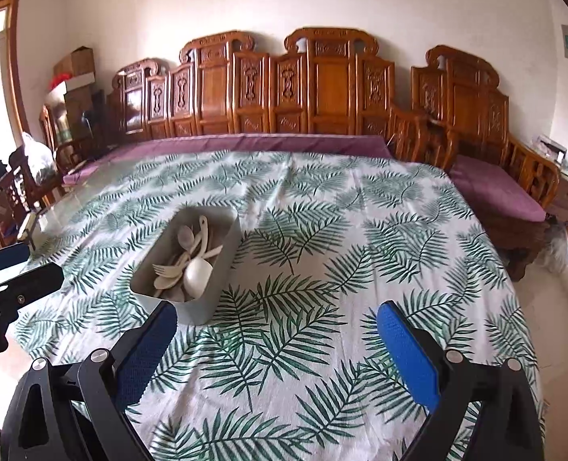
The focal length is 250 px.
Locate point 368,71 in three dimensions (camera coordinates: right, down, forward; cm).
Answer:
(46.2, -86.5, 108.4)

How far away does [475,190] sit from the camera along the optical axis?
743 mm

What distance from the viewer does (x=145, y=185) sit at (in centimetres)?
65.2

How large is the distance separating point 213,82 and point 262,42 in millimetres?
387

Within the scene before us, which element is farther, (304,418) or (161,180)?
(161,180)

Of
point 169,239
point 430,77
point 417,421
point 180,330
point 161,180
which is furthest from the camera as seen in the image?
point 430,77

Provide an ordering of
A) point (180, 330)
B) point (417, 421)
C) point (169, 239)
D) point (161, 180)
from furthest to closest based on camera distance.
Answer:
point (161, 180) → point (169, 239) → point (180, 330) → point (417, 421)

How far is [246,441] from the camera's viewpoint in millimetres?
183

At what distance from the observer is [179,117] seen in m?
1.414

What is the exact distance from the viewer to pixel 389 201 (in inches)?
20.67

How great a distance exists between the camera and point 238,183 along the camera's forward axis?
2.019ft

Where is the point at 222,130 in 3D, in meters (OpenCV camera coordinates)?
(-0.377, -0.620, 1.404)

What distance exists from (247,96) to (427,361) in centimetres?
149.7

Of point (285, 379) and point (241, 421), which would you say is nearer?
point (241, 421)

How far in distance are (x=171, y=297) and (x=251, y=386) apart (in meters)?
0.175

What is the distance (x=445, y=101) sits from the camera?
1.028 meters

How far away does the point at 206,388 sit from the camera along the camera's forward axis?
231 mm

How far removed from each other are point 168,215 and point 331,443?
521mm

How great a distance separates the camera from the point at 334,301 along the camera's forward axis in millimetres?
329

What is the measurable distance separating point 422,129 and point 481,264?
0.536m

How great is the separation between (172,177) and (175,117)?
1.030 meters

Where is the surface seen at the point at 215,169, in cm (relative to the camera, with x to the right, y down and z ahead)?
(-19.9, -17.9, 69.0)

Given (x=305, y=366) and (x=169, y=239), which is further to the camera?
(x=169, y=239)
